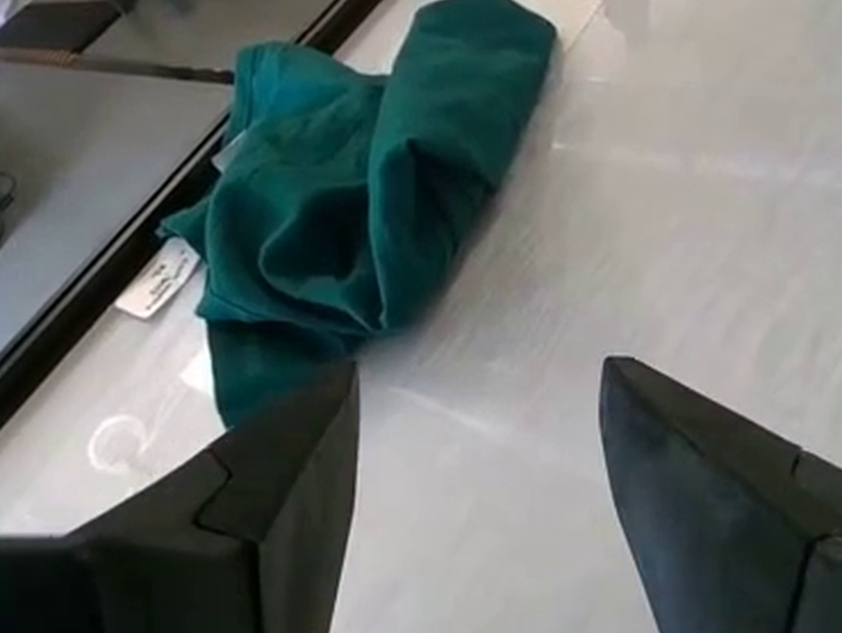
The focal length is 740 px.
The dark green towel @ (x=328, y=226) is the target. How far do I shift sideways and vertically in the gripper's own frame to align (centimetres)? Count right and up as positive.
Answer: (-4.8, -3.1)
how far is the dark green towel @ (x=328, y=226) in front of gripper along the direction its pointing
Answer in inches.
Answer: 7.4
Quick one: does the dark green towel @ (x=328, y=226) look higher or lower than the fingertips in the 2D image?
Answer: higher
